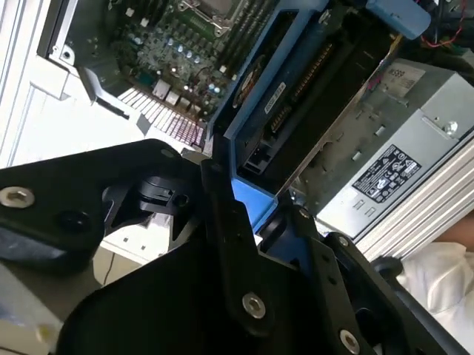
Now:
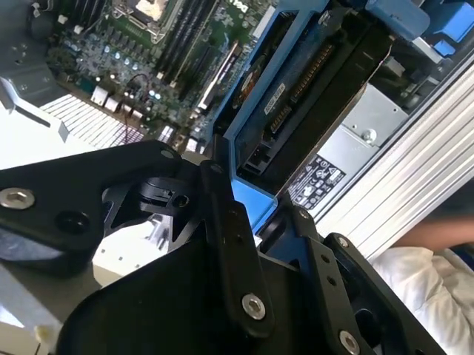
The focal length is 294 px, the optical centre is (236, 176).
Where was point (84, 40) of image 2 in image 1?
[147, 33]
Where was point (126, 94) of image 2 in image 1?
[185, 88]
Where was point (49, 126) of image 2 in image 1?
[127, 118]
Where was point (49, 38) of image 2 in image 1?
[115, 31]
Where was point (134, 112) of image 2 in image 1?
[192, 106]
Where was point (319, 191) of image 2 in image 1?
[392, 184]
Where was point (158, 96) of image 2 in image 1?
[218, 90]
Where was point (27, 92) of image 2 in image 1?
[105, 84]
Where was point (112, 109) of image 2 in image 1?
[173, 103]
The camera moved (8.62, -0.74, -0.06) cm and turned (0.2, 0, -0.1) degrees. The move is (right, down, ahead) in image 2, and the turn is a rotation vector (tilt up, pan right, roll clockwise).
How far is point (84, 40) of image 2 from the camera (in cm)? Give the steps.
In image 1: (147, 33)
Lens distortion: small
Without the rotation = (147, 33) rotated by (-0.2, 0, 0.1) degrees = (147, 34)
Shift in x = 147 - 84 = 63 px
Pixels from centre = 147 - 236 = -89 px
Depth = (focal length * move right - pixels from centre * move ahead) / shift = (294 * 8.62 - (-89) * (-0.06)) / 63 = (2534.28 - 5.34) / 63 = 2528.94 / 63 = 40.1 cm
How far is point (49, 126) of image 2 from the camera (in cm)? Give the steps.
In image 1: (127, 118)
Lens distortion: small
Without the rotation = (127, 118) rotated by (-0.2, 0, 0.1) degrees = (127, 119)
Shift in x = 127 - 49 = 78 px
Pixels from centre = 127 - 236 = -109 px
Depth = (focal length * move right - pixels from centre * move ahead) / shift = (294 * 8.62 - (-109) * (-0.06)) / 78 = (2534.28 - 6.54) / 78 = 2527.74 / 78 = 32.4 cm
